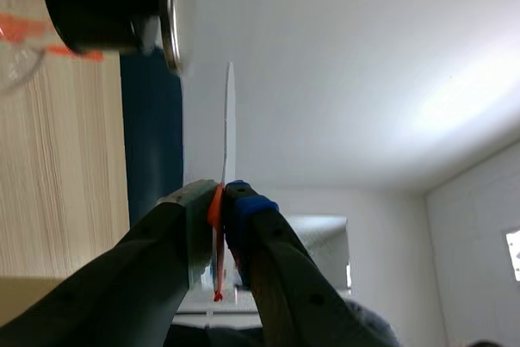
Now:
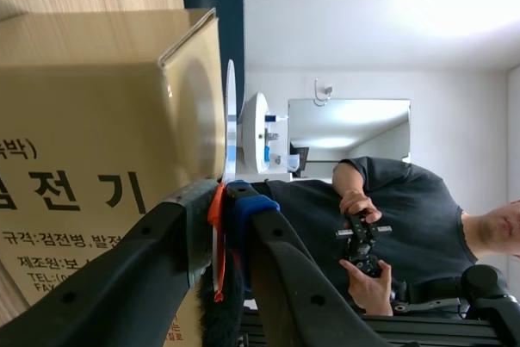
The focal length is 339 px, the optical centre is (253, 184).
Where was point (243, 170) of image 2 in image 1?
hidden
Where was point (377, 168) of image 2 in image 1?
hidden
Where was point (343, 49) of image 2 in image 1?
[285, 170]
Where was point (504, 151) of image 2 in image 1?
[432, 264]
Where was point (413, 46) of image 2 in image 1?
[345, 170]
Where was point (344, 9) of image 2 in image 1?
[284, 140]
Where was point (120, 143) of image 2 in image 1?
out of view
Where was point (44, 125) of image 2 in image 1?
out of view
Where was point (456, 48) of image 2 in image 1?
[381, 174]
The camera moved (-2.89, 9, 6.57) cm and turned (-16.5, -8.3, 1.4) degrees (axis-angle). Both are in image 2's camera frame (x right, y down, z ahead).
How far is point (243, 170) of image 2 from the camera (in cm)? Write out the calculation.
In image 1: hidden, so can't triangulate
Estimated depth ≈ 247.8 cm
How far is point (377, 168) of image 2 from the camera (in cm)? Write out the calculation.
In image 1: hidden, so can't triangulate
Estimated depth ≈ 103.0 cm
